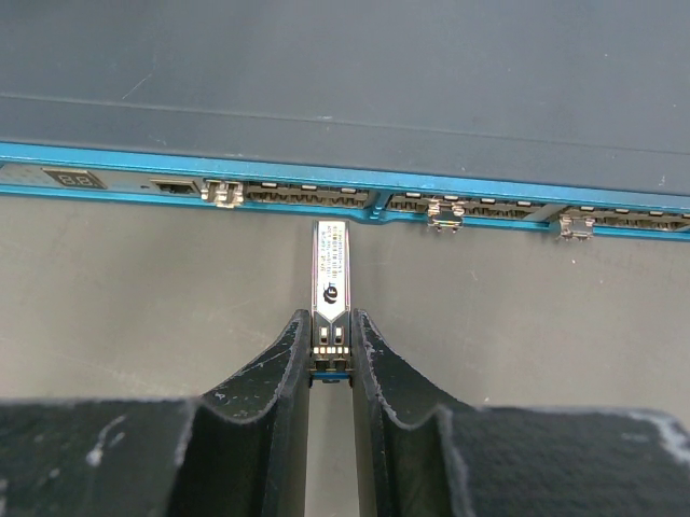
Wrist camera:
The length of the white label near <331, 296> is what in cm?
It's 3.4 cm long.

